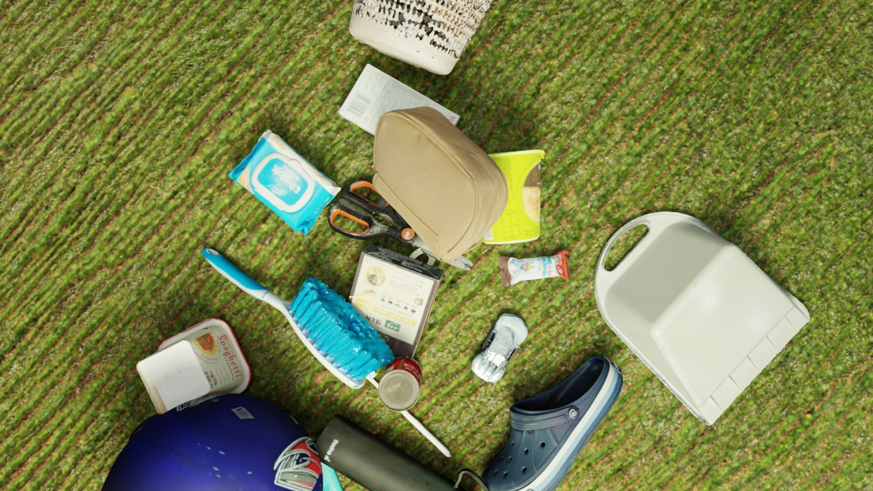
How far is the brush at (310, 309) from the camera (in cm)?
86.4
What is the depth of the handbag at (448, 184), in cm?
81.3
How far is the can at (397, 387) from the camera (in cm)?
84.3
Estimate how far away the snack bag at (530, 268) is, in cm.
89.9
